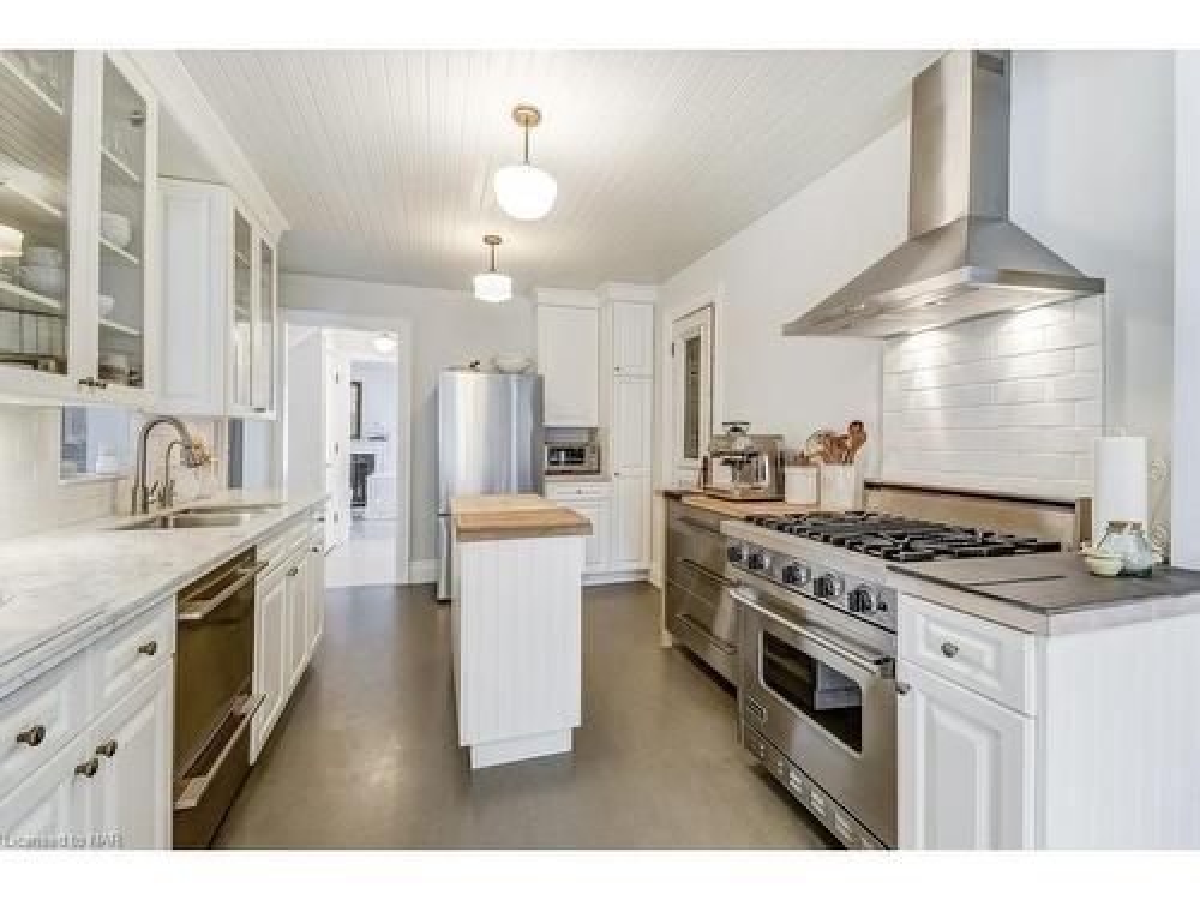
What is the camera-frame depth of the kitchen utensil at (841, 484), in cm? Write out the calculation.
Edges: (841, 464), (841, 511)
Real span parallel to the image plane ≈ 22.2 cm
Apparent span = 511 − 464 = 47 px
Focal length ≈ 550 px
Depth = focal length × real span / apparent span = 550 × 22.2 / 47 = 259.8 cm
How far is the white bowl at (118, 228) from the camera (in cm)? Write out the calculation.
Edges: (117, 212), (117, 247)
Real span parallel to the image plane ≈ 11.1 cm
Apparent span = 247 − 212 = 35 px
Depth = focal length × real span / apparent span = 550 × 11.1 / 35 = 174.4 cm
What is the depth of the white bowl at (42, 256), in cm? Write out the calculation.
Edges: (20, 257), (66, 260)
Real span parallel to the image plane ≈ 12.1 cm
Apparent span = √((66 − 20)² + (260 − 257)²) = 46 px
Depth = focal length × real span / apparent span = 550 × 12.1 / 46 = 144.7 cm
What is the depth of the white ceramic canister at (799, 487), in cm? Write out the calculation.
Edges: (801, 464), (801, 505)
Real span parallel to the image plane ≈ 20.5 cm
Apparent span = 505 − 464 = 41 px
Depth = focal length × real span / apparent span = 550 × 20.5 / 41 = 275.0 cm
